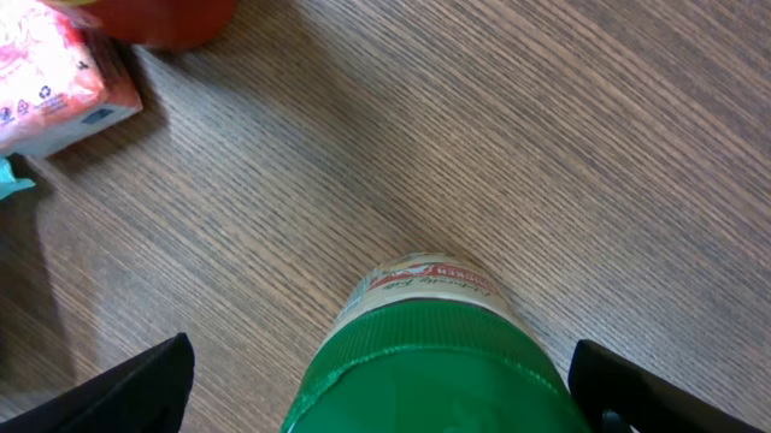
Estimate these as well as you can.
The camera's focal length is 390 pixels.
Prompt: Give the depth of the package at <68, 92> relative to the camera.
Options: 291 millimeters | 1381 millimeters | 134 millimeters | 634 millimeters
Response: 134 millimeters

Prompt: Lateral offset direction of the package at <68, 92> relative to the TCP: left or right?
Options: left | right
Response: left

